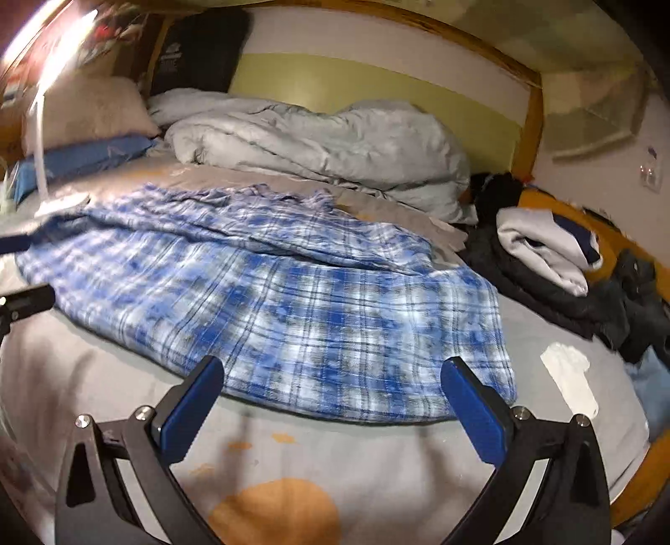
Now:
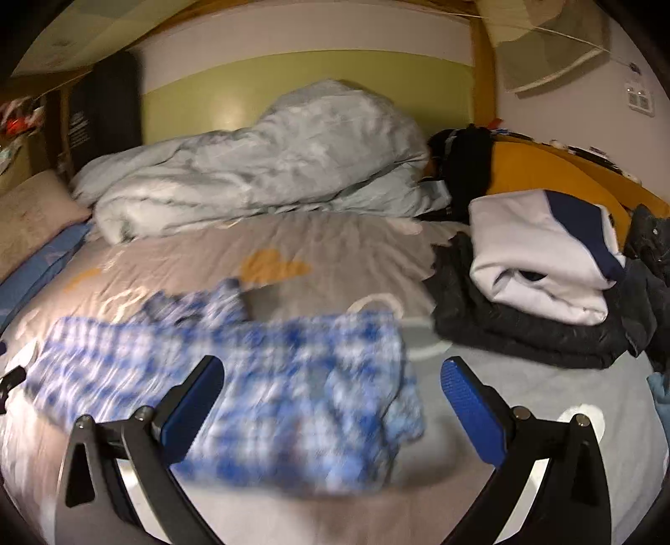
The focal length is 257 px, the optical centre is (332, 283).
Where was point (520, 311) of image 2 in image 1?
[527, 267]
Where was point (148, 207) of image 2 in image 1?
[232, 141]
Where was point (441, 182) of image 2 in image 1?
[473, 207]
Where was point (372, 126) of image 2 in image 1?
[436, 145]
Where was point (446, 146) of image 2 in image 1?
[484, 183]
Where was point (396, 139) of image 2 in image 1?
[450, 161]
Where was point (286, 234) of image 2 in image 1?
[350, 198]
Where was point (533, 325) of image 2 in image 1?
[535, 278]
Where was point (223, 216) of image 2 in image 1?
[294, 172]
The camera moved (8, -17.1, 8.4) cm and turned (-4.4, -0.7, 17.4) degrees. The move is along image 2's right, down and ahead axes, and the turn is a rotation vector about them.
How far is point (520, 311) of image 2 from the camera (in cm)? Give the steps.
Same point in image 1: (527, 267)
Lens distortion: too large to triangulate
Estimated depth ≈ 22.4 cm
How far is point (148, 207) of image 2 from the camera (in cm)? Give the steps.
Same point in image 1: (232, 141)
Lens distortion: too large to triangulate
Estimated depth ≈ 57.3 cm
